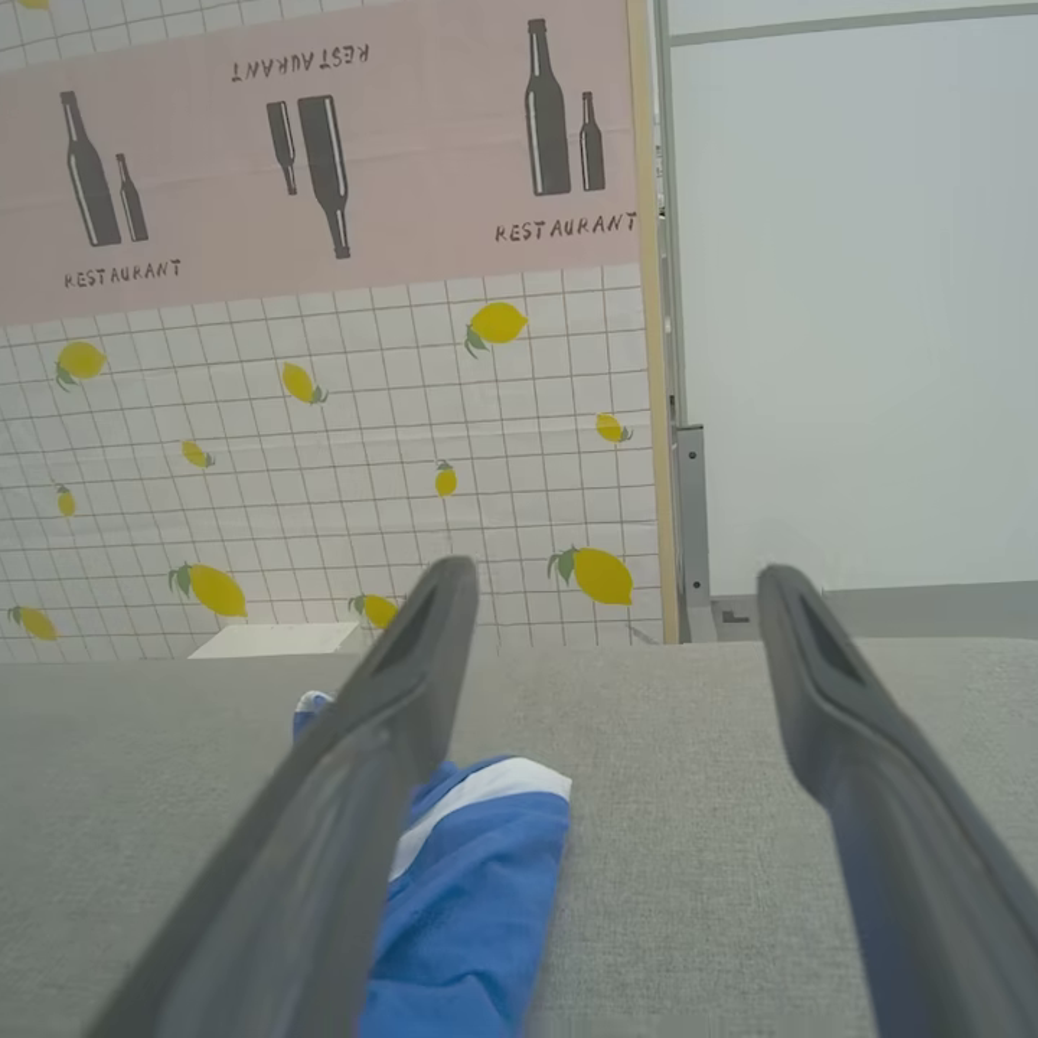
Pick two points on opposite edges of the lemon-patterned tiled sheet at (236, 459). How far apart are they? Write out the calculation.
True size ≈ 46.6 cm
Edges: (225, 302), (249, 620)
Size in pixels = √((249 - 225)² + (620 - 302)²) = 319 px
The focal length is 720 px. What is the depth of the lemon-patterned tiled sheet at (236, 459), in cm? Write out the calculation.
Distance = focal length · true size / size in pixels = 720 · 46.6 / 319 = 105.2 cm
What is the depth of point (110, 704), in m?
0.471
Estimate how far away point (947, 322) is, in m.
1.002
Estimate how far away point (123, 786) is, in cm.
37.8
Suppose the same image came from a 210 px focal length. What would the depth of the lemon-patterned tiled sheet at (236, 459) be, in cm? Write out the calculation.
Distance = focal length · true size / size in pixels = 210 · 46.6 / 319 = 30.7 cm
